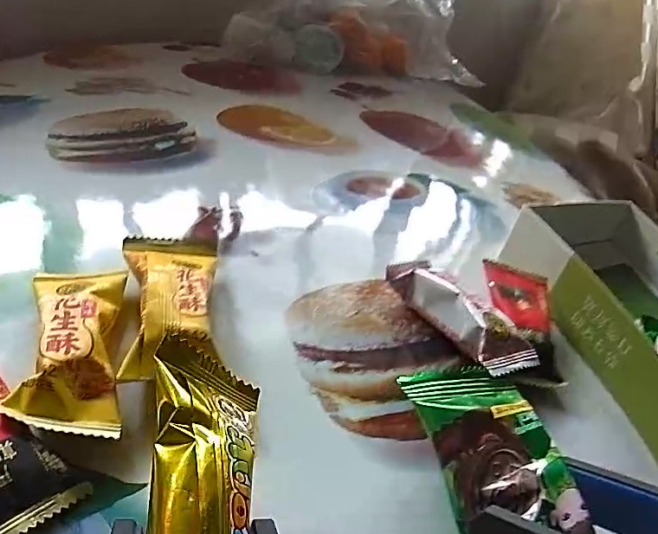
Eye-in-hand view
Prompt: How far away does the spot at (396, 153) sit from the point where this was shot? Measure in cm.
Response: 37.3

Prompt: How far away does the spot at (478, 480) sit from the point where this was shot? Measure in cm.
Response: 15.1

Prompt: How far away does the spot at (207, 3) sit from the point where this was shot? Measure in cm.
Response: 52.4

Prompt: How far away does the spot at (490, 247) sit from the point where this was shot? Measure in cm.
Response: 30.3

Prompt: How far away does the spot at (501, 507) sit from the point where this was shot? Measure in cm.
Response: 14.5

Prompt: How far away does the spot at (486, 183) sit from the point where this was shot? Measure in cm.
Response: 37.8

